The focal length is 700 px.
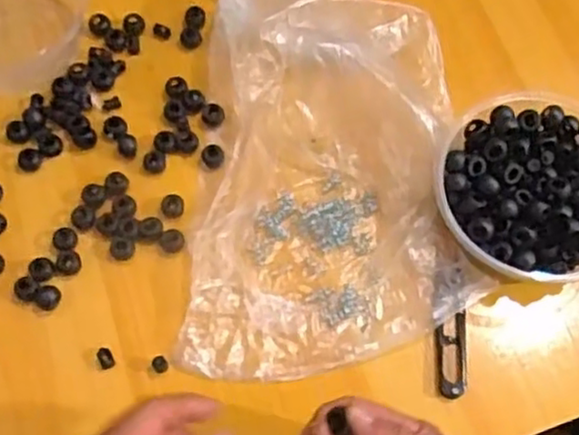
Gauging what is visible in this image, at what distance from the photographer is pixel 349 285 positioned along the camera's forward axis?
0.50m

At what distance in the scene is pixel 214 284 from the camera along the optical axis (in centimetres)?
49.6

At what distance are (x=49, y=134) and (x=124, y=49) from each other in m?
0.09

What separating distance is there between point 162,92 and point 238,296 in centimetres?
18.2

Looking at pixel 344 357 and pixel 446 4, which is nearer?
pixel 344 357

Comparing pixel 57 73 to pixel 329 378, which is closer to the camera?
pixel 329 378

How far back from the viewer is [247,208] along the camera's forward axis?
0.52 m

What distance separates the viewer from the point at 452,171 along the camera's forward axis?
1.610 feet

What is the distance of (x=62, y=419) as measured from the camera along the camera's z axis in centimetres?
47.0

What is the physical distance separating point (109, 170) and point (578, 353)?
371 mm

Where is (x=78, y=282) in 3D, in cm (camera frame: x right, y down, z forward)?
(-15.2, 4.7, 50.8)

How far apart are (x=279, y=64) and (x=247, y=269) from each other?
0.505 feet

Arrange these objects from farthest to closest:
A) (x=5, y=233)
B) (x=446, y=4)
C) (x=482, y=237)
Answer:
(x=446, y=4) → (x=5, y=233) → (x=482, y=237)

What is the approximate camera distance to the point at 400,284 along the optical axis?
1.632ft

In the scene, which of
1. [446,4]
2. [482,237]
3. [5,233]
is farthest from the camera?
[446,4]

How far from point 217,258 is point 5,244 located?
15.8 cm

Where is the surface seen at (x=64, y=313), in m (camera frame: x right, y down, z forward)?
(-0.161, 0.069, 0.501)

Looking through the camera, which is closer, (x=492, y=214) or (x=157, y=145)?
(x=492, y=214)

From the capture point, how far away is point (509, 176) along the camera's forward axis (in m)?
0.49

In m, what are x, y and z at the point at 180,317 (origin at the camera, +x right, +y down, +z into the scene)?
(-0.078, 0.072, 0.498)

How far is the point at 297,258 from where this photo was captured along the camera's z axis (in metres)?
0.51

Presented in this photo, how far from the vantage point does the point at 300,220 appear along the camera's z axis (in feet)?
1.71

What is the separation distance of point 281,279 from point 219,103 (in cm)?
15.5
